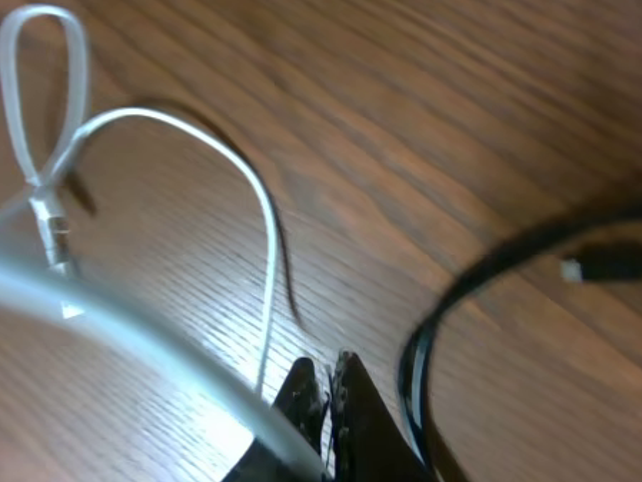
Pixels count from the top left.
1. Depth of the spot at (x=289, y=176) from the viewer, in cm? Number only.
19.9
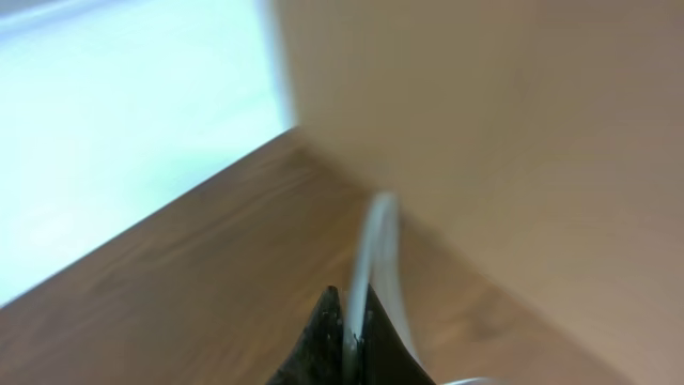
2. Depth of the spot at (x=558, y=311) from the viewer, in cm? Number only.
49.8
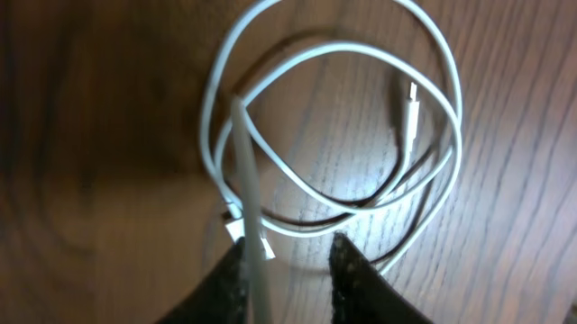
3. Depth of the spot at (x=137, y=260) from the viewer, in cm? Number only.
13.5
